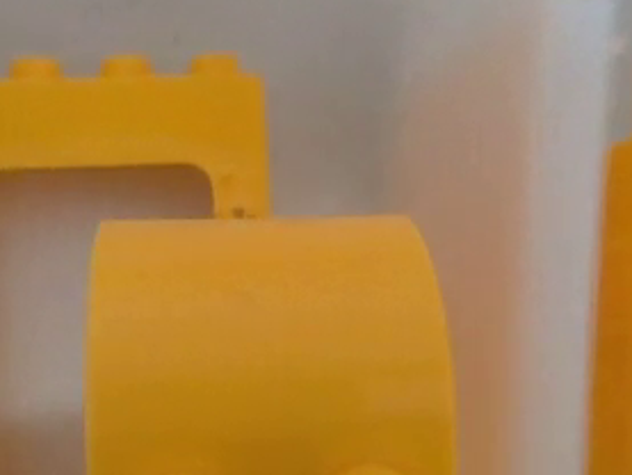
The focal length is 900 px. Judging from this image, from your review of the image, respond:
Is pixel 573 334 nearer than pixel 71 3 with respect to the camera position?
Yes

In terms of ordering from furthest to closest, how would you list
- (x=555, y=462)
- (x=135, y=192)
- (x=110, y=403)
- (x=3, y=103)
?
(x=135, y=192) → (x=3, y=103) → (x=555, y=462) → (x=110, y=403)

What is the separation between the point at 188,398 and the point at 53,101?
0.289 feet

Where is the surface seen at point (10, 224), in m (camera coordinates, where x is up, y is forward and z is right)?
(0.002, 0.169, -0.059)

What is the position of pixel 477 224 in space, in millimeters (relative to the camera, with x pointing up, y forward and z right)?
(2, 136, 24)

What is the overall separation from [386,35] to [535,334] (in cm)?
8.4

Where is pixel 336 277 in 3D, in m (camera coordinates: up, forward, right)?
(-0.004, 0.082, 0.002)

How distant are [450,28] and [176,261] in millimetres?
89

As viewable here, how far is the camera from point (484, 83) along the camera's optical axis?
13.9 centimetres

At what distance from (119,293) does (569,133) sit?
0.067 metres

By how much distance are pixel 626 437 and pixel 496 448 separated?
1.7cm

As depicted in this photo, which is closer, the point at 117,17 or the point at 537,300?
the point at 537,300

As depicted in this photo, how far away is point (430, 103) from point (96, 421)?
10.5 centimetres

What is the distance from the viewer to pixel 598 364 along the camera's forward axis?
124 millimetres

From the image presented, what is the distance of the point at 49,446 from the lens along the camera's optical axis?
17.4cm

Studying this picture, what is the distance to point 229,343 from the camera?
0.076 metres

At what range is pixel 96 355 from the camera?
0.075 metres

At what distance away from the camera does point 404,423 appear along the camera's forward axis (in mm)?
77

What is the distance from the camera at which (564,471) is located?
114 millimetres

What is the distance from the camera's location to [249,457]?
0.246 feet

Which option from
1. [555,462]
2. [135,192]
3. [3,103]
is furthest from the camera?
[135,192]

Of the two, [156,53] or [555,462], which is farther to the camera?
[156,53]

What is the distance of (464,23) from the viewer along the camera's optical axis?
0.148 m
